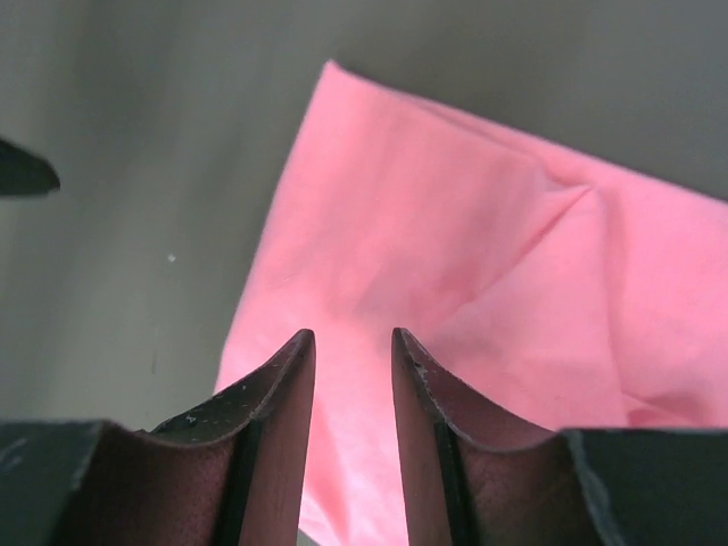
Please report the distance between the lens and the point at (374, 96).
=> 17.3 cm
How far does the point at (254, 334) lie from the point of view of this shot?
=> 19.6 cm
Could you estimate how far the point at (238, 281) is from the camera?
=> 22.2 cm
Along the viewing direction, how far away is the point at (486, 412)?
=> 8.0 cm
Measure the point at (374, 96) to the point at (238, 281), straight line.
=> 11.1 cm
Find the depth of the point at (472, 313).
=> 16.0 cm
